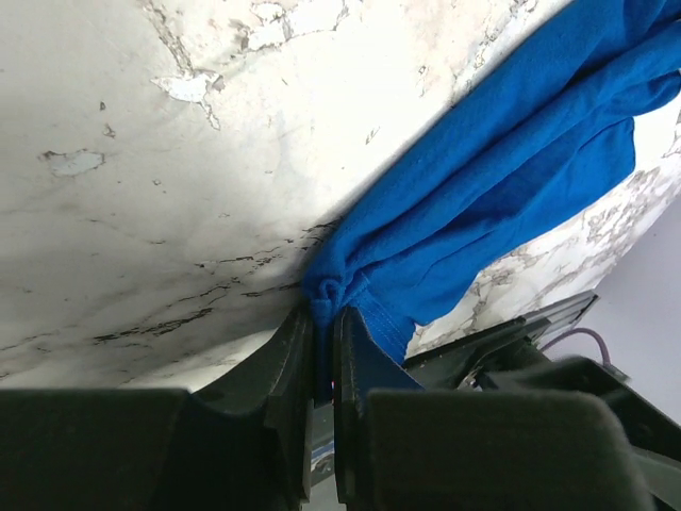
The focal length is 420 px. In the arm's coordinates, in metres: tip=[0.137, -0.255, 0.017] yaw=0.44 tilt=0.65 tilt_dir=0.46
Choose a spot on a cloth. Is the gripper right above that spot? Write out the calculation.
Cloth: at (325, 319)
Going straight down, the gripper lands at: (313, 300)
Offset right in the image ≈ -0.008 m, ignoring height (the point only appears right of the landing spot because of the viewpoint)
Offset up in the image ≈ 0.019 m, ignoring height (the point only appears below the landing spot because of the viewpoint)
Image right, in the arm's axes = (cos(yaw), sin(yaw)) = (cos(0.44), sin(0.44)) = (0.905, 0.426)
Image up, in the arm's axes = (-sin(yaw), cos(yaw)) = (-0.426, 0.905)
Move = offset right * image right + offset up * image up = -0.008 * (0.905, 0.426) + 0.019 * (-0.426, 0.905) = (-0.015, 0.014) m
Target = tip + move = (0.137, -0.255) + (-0.015, 0.014) = (0.122, -0.241) m
Distance to move = sqrt((-0.015)^2 + 0.014^2) = 0.021 m
Lined up (within 0.02 m)? 0.021 >= 0.02, so no
